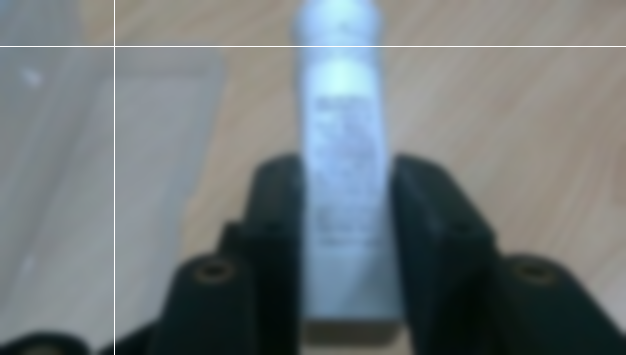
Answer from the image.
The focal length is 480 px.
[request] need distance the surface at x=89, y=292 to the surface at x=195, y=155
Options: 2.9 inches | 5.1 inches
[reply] 2.9 inches
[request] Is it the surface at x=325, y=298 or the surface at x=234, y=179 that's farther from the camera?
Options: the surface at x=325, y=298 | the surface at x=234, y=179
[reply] the surface at x=234, y=179
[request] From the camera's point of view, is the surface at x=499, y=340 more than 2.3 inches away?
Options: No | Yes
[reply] Yes
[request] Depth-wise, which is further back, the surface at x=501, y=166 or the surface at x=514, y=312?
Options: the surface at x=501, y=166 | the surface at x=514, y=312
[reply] the surface at x=501, y=166
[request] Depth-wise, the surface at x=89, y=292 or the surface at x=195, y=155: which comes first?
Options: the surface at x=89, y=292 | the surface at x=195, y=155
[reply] the surface at x=89, y=292
